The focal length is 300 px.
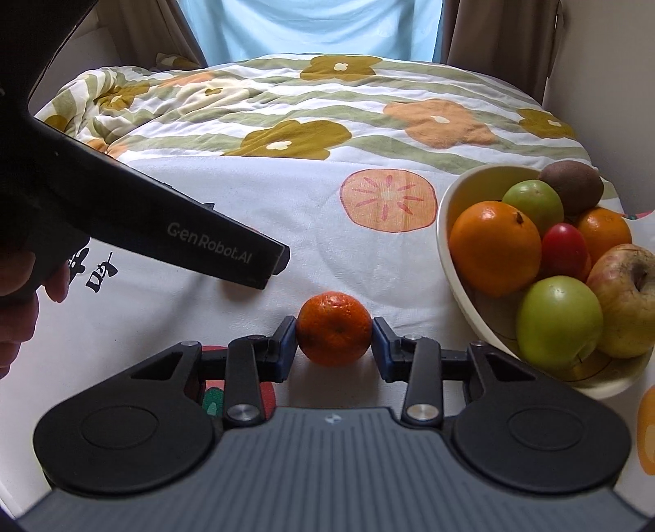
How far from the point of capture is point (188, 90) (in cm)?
85.8

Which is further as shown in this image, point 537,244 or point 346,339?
point 537,244

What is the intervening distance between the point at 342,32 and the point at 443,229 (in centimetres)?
143.0

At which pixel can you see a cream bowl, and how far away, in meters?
[446, 233], 0.175 meters

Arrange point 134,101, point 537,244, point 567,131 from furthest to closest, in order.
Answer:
point 134,101
point 567,131
point 537,244

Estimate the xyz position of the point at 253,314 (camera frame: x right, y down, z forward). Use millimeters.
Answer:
(-48, 39, 184)

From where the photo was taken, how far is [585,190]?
6.94 inches

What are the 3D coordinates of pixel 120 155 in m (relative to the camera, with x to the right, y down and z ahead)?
(-0.609, -0.281, 0.699)

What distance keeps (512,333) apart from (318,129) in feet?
2.027

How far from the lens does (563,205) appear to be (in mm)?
186

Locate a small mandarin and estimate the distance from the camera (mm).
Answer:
(334,327), 126 mm

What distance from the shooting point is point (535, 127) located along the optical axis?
69.9 cm

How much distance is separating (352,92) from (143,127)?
0.671 metres

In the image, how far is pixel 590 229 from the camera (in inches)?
6.68

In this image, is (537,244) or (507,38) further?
(507,38)

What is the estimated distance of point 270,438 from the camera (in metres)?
0.049

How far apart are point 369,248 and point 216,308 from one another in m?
0.113

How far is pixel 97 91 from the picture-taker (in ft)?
2.371

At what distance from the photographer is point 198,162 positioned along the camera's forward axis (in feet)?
0.973
